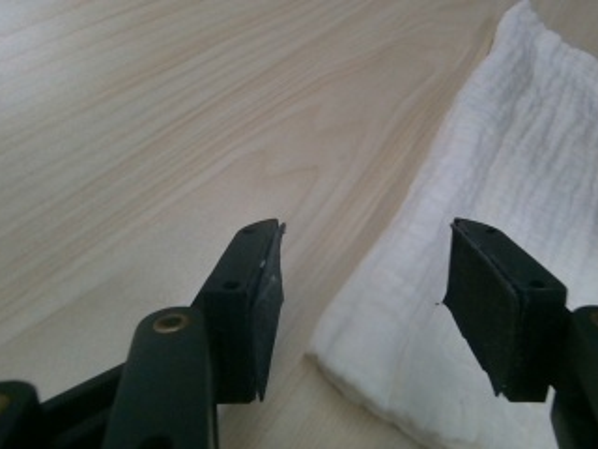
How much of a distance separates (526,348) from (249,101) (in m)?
0.156

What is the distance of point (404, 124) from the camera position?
0.204 meters

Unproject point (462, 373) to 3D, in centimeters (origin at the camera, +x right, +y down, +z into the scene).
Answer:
(6.1, 5.5, 14.6)

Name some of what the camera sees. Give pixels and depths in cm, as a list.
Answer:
- cloth [548,188]: 20.2 cm

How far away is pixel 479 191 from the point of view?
183mm

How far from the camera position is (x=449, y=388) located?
0.466 ft

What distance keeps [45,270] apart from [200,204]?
0.054 m

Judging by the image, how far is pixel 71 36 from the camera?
0.602 feet

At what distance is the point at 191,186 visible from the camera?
16.0 centimetres

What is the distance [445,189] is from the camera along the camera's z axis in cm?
17.3

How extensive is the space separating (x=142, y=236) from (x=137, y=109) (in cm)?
5.9

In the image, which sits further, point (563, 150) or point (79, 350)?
point (563, 150)

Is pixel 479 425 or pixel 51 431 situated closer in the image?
pixel 51 431

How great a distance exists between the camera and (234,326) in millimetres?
71

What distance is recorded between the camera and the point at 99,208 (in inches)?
5.80

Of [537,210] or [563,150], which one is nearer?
[537,210]

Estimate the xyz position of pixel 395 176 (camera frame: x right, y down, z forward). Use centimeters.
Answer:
(4.5, -2.2, 18.5)

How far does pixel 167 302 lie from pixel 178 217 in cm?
3.2
